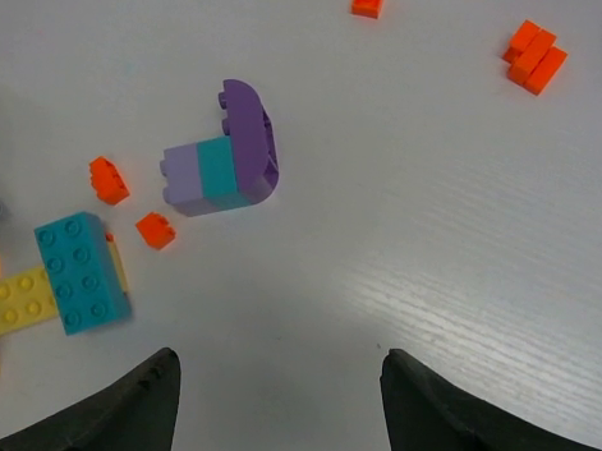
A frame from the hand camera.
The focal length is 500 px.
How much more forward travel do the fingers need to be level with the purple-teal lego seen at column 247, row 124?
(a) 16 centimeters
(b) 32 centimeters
(a) 16 centimeters
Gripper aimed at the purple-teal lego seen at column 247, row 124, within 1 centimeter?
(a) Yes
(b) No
(b) No
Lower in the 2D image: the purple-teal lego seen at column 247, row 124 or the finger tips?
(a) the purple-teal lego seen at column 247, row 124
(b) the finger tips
(b) the finger tips
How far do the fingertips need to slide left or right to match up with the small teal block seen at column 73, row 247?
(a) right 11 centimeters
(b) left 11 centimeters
(b) left 11 centimeters
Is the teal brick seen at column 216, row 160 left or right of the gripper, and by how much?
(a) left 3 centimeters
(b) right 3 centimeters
(a) left 3 centimeters
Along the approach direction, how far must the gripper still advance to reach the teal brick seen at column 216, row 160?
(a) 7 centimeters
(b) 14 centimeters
(b) 14 centimeters
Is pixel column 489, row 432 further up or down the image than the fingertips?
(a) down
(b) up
(a) down
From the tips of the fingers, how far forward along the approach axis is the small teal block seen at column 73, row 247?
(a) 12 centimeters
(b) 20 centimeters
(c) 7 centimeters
(a) 12 centimeters
